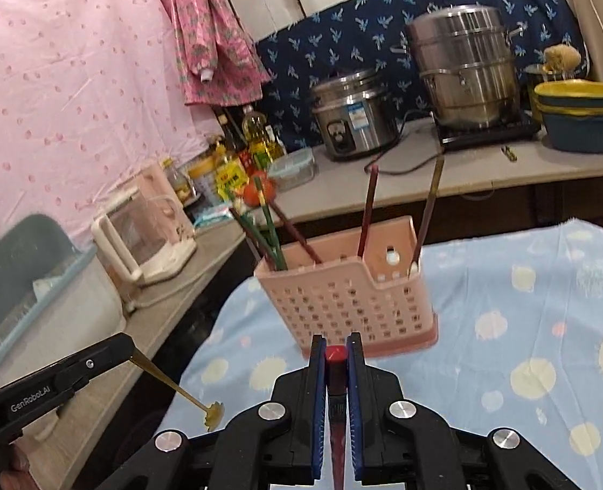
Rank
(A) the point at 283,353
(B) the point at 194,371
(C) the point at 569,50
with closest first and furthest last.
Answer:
(A) the point at 283,353, (B) the point at 194,371, (C) the point at 569,50

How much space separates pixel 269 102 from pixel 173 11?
579 millimetres

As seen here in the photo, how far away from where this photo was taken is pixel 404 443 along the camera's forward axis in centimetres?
6.3

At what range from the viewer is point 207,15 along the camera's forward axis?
0.986 metres

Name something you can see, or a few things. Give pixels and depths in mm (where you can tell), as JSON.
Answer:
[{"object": "thin golden stick", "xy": [174, 384]}, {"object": "pink perforated utensil holder", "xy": [352, 299], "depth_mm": 356}, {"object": "red chopstick", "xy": [337, 441]}]

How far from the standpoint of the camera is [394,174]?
0.793 meters

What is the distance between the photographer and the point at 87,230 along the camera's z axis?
790 mm

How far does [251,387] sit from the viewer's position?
0.432m

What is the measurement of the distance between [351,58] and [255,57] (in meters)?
0.360

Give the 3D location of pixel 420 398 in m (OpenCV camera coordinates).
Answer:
(0.123, 0.162, 0.310)

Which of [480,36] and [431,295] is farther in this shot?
[480,36]

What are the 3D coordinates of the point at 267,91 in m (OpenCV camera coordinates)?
(-0.152, -0.628, 1.267)

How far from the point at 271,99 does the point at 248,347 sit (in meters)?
1.089

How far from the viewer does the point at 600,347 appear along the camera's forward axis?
23.2 cm

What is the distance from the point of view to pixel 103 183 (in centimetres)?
84.8

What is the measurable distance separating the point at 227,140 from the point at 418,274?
103.2 centimetres

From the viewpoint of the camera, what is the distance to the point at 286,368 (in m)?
0.438

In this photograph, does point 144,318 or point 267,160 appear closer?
point 144,318
